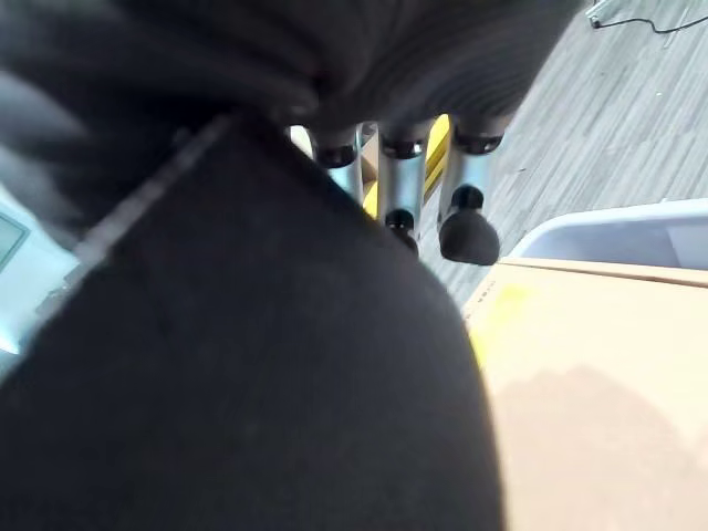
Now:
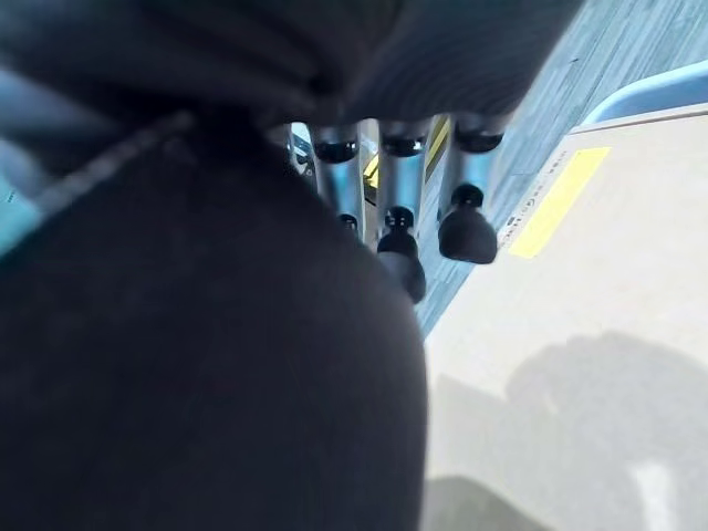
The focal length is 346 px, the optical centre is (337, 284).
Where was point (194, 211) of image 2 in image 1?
moved
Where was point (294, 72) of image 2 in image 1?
on the gripper
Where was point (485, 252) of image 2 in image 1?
on the gripper
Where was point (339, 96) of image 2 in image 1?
on the gripper
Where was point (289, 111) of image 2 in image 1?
on the gripper
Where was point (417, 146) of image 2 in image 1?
on the gripper
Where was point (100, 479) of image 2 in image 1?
on the gripper
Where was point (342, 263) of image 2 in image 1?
moved
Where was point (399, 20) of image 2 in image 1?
on the gripper
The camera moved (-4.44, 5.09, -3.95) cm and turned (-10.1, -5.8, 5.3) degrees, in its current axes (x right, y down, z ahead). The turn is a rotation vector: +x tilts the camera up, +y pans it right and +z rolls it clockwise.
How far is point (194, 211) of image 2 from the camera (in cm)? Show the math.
In image 1: it moved, so can't triangulate
Estimated depth ≈ 5.3 cm
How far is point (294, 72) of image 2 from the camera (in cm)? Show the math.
In image 1: it moves with the camera, so can't triangulate
Estimated depth ≈ 6.0 cm
